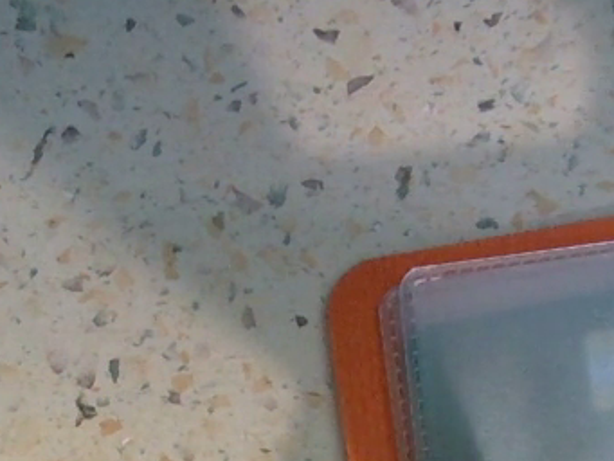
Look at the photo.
Between the card holder at (359, 402) and the point at (13, 26), what's the distance? (in centimeters)
6.7
Need depth of the card holder at (359, 402) from the camera. (in centimeters)
9.5
The point at (193, 377) — depth? (in centimeters)
9.2
